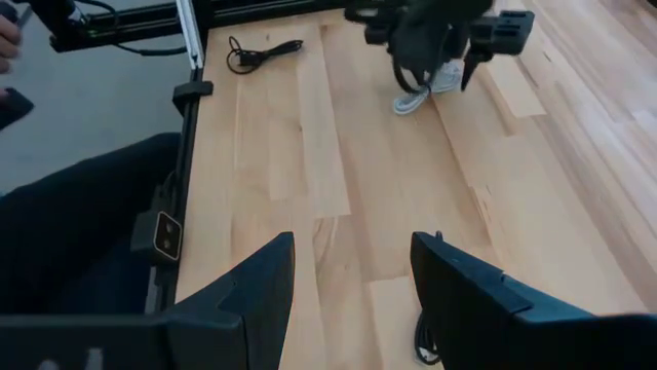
Depth estimate for point (543, 60), please. Use millimetres. Just the number. 481
What's the spatial distance between point (641, 131) and point (566, 212) (millimetres)? Just the number. 164
Tell which is farther away: point (542, 318) or point (272, 22). point (272, 22)
